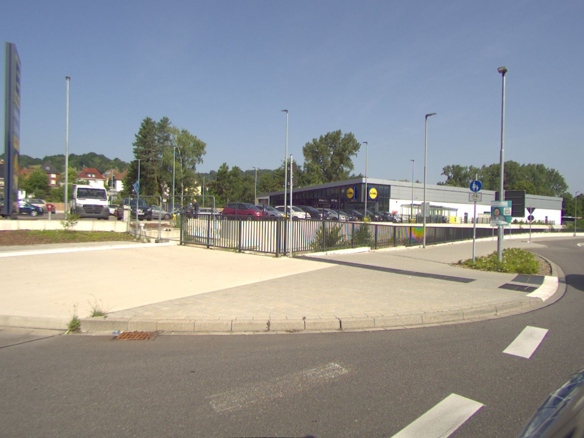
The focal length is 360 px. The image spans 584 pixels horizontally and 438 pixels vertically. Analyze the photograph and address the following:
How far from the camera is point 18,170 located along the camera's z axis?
17966 mm

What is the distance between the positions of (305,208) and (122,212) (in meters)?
14.0

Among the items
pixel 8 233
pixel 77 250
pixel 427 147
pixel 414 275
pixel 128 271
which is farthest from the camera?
pixel 427 147

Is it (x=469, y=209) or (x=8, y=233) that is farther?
(x=469, y=209)

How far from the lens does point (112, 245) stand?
13.8m

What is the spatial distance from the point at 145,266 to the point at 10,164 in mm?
12229

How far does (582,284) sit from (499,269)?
2.59 m

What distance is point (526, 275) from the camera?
10.2 metres

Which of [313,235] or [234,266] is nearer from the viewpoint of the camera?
[234,266]

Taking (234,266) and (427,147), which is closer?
(234,266)

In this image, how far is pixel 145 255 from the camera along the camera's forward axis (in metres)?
11.1

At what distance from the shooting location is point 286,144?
26.8 metres

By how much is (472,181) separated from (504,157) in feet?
4.30

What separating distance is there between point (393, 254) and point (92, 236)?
13.3m

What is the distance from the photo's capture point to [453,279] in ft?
28.3

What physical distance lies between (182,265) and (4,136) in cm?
1313

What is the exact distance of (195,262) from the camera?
9925mm

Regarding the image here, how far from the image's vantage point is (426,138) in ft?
74.5

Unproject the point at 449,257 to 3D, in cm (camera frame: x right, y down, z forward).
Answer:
(695, 162, 1650)

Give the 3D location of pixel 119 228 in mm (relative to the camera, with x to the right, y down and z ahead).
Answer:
(-8697, 449, 17826)

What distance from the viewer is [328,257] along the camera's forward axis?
12475 mm

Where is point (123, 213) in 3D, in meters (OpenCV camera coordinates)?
(-9.18, -0.27, 19.24)

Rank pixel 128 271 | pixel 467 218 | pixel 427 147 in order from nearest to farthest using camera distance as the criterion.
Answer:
pixel 128 271 < pixel 427 147 < pixel 467 218
